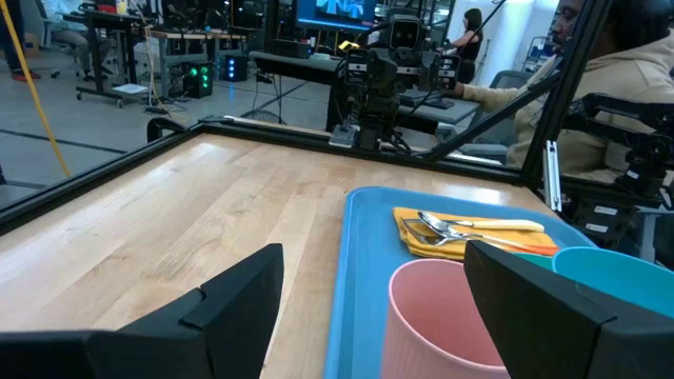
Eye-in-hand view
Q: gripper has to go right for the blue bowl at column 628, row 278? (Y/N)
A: Y
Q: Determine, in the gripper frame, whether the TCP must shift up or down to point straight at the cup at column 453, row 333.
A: The gripper should go down.
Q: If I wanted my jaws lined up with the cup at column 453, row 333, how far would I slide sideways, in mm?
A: From here, 64 millimetres to the right.
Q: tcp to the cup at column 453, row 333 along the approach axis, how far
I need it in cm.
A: That'd be 8 centimetres.
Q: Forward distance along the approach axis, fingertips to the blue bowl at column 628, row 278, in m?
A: The blue bowl at column 628, row 278: 0.17 metres.
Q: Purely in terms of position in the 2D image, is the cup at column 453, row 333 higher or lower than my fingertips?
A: The cup at column 453, row 333 is lower in the 2D image.
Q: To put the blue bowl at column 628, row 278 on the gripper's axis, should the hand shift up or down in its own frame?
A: It's down.
